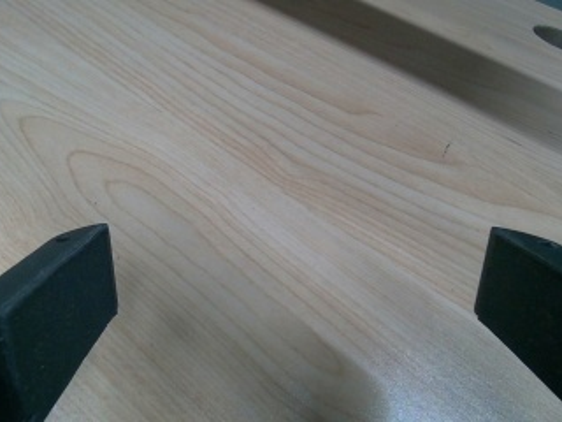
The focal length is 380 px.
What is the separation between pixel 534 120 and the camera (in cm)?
25.1

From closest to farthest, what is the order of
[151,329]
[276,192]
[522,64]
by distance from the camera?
[151,329] < [276,192] < [522,64]

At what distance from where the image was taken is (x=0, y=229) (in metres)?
0.130

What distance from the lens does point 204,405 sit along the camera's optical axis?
0.358 feet

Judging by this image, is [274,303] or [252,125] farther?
[252,125]

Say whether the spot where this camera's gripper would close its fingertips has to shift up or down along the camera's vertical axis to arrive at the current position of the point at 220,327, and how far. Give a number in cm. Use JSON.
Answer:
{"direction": "down", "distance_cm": 3.2}

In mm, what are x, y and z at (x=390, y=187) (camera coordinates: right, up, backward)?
(53, 11, -188)

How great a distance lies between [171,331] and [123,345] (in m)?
0.015

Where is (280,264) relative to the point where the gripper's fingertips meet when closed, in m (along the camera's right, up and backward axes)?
(-0.003, -0.014, -0.032)

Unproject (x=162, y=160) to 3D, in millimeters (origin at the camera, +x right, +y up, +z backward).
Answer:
(-53, 22, -167)

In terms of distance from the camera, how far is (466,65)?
27.7 centimetres

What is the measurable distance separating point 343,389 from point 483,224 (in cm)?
11.2

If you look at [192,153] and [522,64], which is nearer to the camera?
[192,153]

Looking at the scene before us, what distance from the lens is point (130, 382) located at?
0.109m

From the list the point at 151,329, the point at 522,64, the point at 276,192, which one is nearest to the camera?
the point at 151,329

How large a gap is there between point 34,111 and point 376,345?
0.178 meters

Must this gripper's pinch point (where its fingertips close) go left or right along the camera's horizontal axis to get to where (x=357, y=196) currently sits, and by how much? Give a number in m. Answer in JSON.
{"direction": "right", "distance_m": 0.032}

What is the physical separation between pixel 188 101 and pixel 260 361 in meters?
0.135

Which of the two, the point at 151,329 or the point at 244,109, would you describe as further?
the point at 244,109

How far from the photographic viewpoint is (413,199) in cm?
18.6

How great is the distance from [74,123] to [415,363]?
173 millimetres

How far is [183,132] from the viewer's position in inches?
7.14

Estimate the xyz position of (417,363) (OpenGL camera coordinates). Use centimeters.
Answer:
(4.6, -5.2, -13.3)

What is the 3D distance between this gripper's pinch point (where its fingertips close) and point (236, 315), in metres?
0.038

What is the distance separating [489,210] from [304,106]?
0.354 feet

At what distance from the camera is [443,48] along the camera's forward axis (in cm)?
28.8

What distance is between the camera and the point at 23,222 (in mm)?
134
